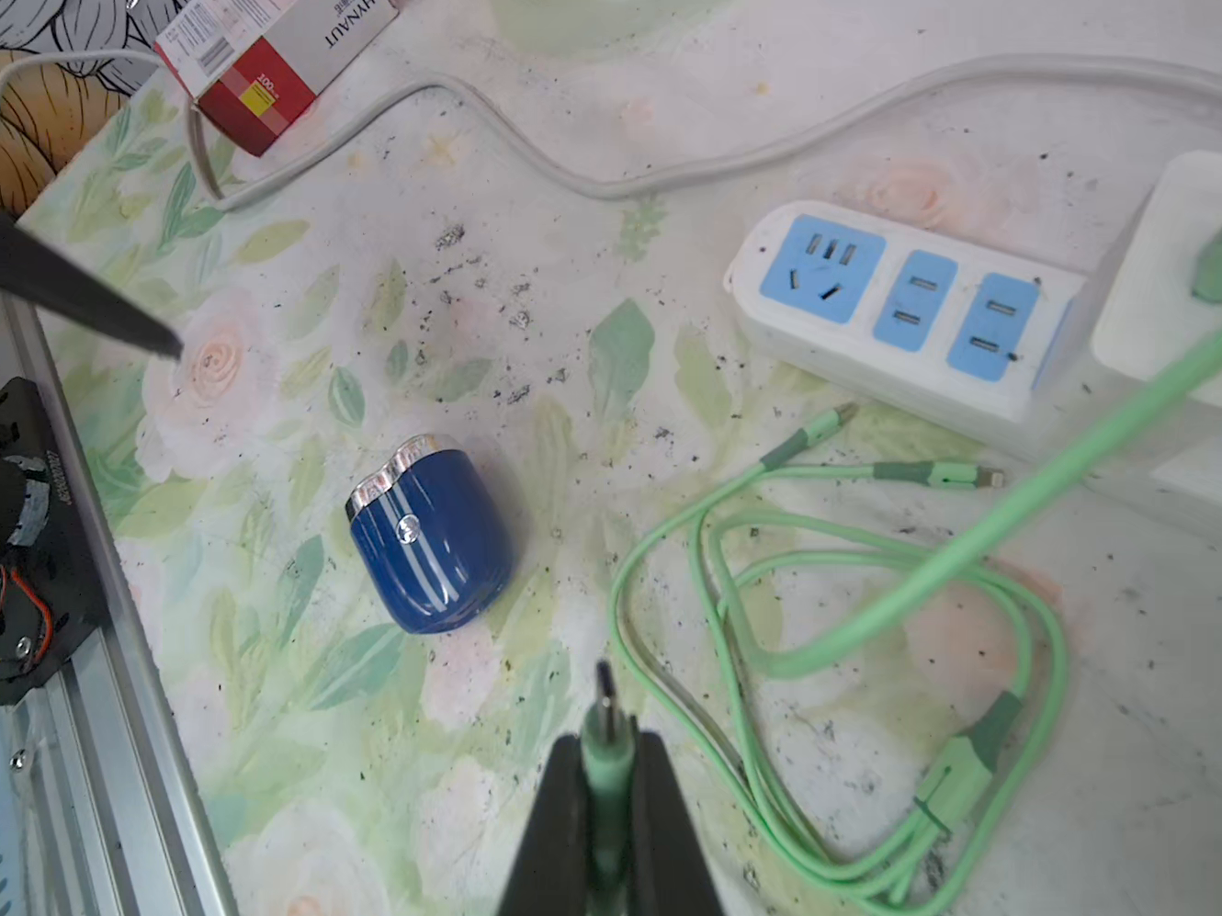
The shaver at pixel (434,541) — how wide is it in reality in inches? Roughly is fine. 2
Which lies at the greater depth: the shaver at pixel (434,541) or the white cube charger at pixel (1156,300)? shaver
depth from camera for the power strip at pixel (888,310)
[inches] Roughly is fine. 8
